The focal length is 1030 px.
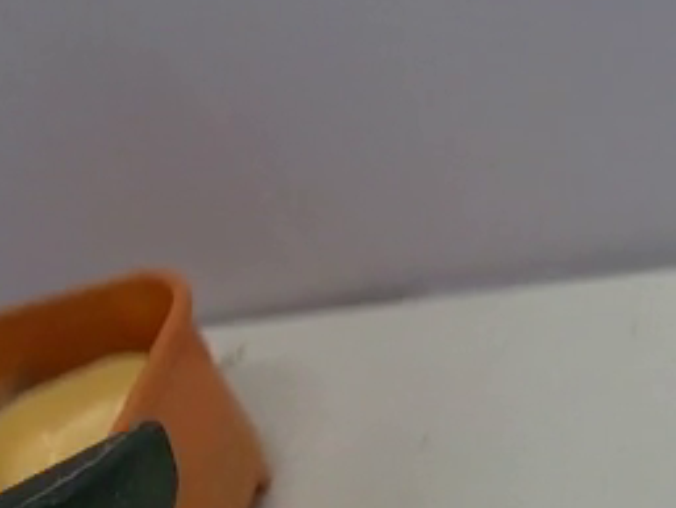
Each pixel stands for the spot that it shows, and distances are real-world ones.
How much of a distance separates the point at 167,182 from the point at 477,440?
36.6 cm

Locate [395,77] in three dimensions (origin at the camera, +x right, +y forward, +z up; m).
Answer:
(0.044, 0.760, 0.126)

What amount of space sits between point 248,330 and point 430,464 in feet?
1.016

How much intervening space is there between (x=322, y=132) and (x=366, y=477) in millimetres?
268

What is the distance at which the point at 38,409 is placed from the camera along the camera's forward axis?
0.749 metres

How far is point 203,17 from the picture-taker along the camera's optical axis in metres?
0.786

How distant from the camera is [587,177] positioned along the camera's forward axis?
2.463 ft

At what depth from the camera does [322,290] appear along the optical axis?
933 mm

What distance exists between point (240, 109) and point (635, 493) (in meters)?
0.426

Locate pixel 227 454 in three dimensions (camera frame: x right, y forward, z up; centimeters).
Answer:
(-7.4, 71.9, -13.8)

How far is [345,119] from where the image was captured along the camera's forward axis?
2.621 ft

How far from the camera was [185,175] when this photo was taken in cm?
89.7

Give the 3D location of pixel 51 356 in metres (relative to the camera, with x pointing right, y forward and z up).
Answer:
(-0.218, 0.829, -0.081)

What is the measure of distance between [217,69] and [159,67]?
0.162 feet

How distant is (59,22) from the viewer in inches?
33.07

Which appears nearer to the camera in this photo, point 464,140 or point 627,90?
point 627,90

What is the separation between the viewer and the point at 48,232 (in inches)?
39.69

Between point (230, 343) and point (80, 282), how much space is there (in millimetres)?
173

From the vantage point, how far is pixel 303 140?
0.827m
